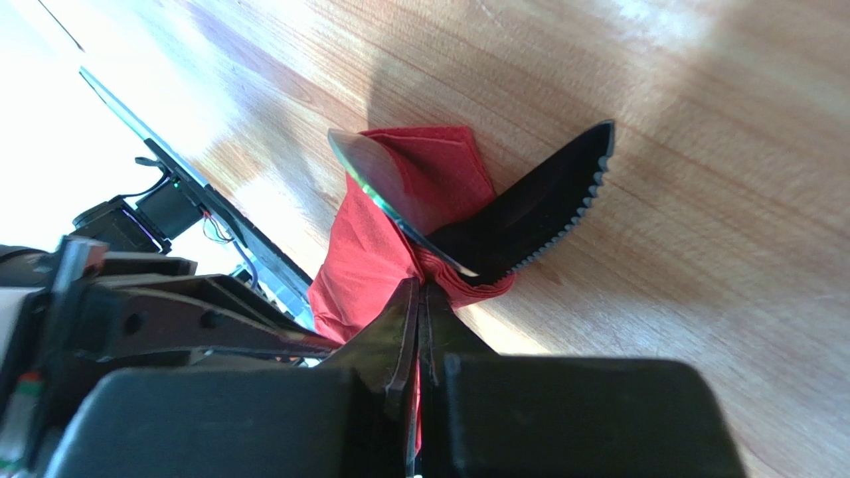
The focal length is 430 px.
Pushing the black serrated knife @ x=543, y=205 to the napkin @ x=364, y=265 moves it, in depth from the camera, farther
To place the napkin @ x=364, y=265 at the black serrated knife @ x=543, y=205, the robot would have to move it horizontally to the right in the image.
